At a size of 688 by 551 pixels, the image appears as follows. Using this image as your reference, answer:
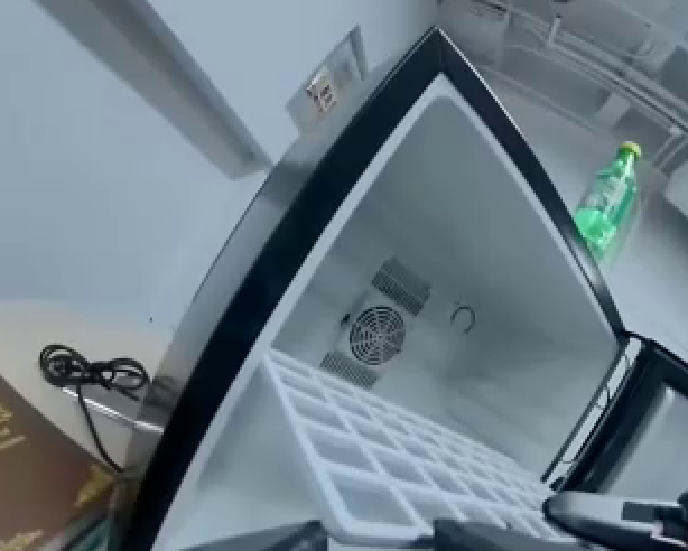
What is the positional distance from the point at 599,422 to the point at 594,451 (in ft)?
0.12

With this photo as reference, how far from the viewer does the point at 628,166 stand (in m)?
0.37

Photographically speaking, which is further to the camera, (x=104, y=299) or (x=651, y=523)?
(x=104, y=299)

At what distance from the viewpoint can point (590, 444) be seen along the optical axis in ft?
0.96

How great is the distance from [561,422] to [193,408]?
1.314ft

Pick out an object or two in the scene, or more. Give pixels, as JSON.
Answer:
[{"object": "shelf", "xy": [391, 449]}]

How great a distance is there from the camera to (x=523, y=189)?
232 millimetres

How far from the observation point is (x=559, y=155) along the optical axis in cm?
208.2

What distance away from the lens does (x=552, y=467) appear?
0.31 m

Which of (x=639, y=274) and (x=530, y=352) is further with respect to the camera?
(x=639, y=274)

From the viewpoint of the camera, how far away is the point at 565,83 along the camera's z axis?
2079 mm

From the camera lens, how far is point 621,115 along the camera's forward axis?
1843mm

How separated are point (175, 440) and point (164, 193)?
1.39 meters

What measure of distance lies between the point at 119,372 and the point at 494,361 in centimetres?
59.0

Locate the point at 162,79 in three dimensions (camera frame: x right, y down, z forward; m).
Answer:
(-0.615, -0.685, 1.071)

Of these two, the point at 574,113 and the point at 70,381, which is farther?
the point at 574,113

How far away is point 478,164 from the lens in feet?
0.79

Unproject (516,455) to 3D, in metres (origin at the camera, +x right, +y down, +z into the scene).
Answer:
(0.219, 0.223, 0.351)
